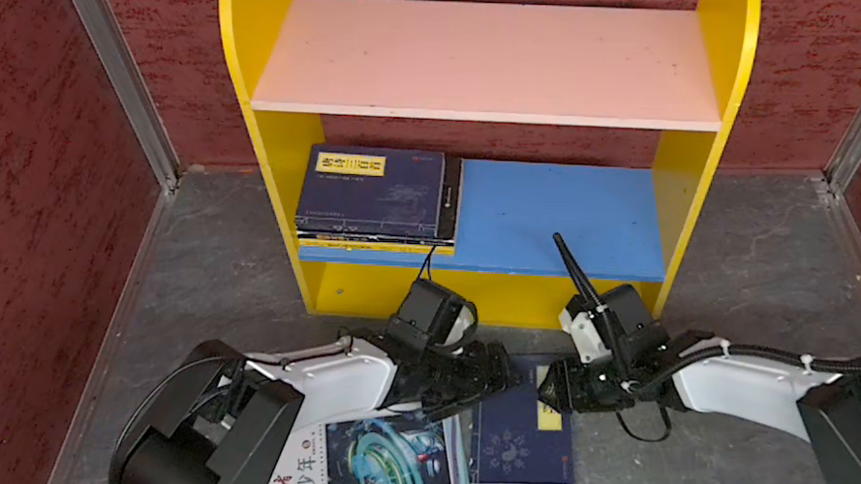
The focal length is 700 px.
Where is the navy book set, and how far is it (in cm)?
(366, 194), 94.9 cm
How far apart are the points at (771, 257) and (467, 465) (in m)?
0.608
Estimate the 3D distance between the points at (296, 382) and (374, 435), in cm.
41.1
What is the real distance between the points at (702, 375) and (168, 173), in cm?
100.6
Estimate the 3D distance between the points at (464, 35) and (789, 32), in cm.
55.7
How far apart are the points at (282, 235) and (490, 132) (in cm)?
45.9
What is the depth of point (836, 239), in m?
1.181
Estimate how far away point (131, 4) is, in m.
1.034
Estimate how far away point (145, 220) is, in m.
1.221
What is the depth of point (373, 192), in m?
0.957
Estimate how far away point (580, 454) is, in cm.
91.2
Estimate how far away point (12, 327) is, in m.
0.858
